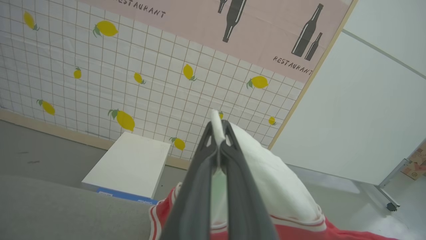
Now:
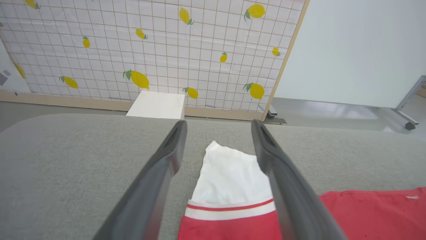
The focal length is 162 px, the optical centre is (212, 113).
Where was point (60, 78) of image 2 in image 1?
[38, 101]
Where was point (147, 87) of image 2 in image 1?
[131, 129]
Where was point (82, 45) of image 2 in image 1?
[72, 75]
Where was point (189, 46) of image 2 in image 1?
[186, 100]
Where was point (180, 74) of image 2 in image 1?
[170, 123]
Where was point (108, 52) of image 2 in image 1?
[99, 88]
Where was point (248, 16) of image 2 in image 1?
[250, 85]
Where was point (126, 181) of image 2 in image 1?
out of view
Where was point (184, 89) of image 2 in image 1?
[171, 138]
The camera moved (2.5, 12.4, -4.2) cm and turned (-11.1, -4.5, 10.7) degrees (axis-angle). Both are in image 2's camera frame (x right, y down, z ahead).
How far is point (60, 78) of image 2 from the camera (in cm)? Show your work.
In image 1: (38, 101)
Lens distortion: too large to triangulate
Depth by eye ≈ 77.6 cm
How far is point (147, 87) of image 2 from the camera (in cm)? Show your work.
In image 1: (131, 129)
Lens distortion: small
Corrected for the turn = (131, 129) rotated by (11.1, 4.5, -10.7) degrees = (148, 111)
Disparity in y = 111 − 87 = 24 px
Pixels from centre = 111 − 113 = -2 px
Depth = (focal length × move down − pixels from centre × move ahead) / disparity = (162 × 12.4 − (-2) × (-4.2)) / 24 = (2008.8 − 8.4) / 24 = 2000.4 / 24 = 83.4 cm
